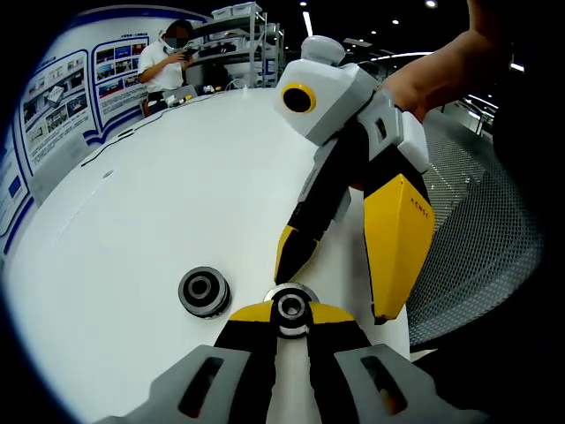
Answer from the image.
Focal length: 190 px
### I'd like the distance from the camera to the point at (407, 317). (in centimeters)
That's 12.6 centimeters.

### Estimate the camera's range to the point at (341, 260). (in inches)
Estimated at 6.9 inches.

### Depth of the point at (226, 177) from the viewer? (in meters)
Estimated at 0.272 meters.

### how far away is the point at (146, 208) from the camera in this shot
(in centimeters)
22.0 centimeters from the camera.

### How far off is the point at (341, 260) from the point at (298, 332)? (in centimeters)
Just about 8.6 centimeters.

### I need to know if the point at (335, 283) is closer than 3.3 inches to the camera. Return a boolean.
False

